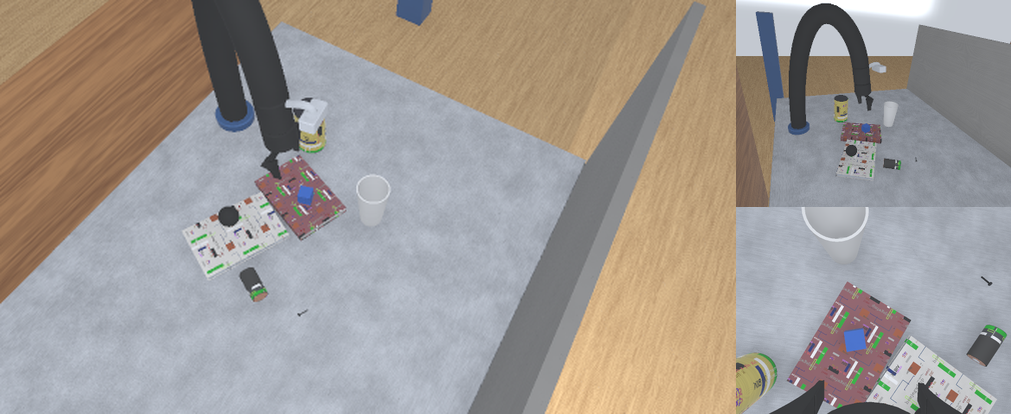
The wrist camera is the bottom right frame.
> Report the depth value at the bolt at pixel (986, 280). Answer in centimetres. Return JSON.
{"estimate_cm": 30.9}
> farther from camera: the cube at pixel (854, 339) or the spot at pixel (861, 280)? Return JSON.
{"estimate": "spot at pixel (861, 280)"}
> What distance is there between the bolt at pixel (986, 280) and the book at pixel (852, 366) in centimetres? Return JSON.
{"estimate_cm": 27.2}
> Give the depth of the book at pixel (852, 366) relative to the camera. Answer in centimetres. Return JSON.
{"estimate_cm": 27.0}
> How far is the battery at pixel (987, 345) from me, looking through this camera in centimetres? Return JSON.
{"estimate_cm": 27.8}
